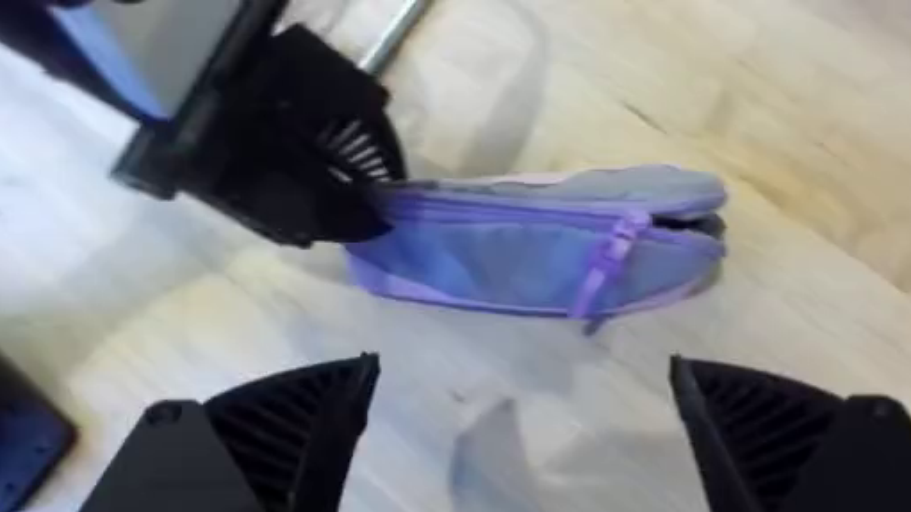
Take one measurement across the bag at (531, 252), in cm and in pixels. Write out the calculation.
True size ≈ 21.4 cm
Edges: (349, 265), (721, 240)
Size in pixels = sqrt((721 - 349)^2 + (265 - 240)^2) = 373 px
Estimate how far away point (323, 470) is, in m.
0.142
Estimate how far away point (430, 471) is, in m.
0.395
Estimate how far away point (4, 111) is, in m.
0.464
